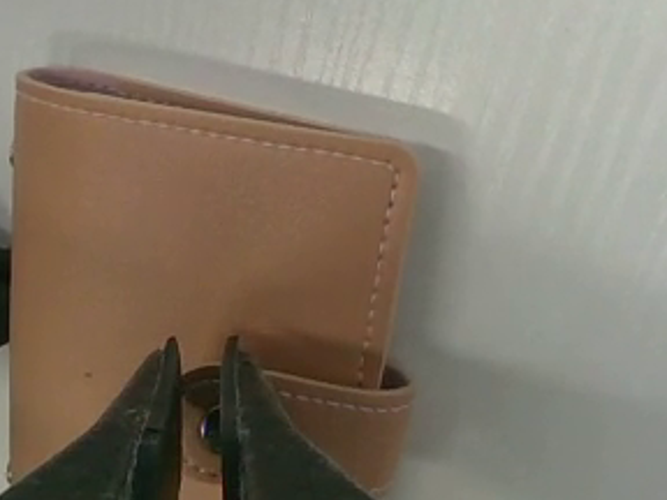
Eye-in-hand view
(1) Looking at this photo, is the surface at column 137, row 484 or the surface at column 218, row 56 farther from where the picture was taken?
Solution: the surface at column 218, row 56
(2) need distance the surface at column 258, row 478 to the surface at column 230, row 54
Solution: 9.2cm
(3) How far are the surface at column 550, row 61 and the surface at column 137, row 484 from each other?
Solution: 9.3cm
(4) How much distance separates the camera from the surface at column 480, row 103?
Solution: 15.2cm
(5) Which is nearer to the camera, would you say: the surface at column 258, row 478 or the surface at column 654, row 128?
Solution: the surface at column 258, row 478
(6) How far apart, point to point, are the surface at column 480, row 103 and the surface at column 218, row 56?
Solution: 4.8cm
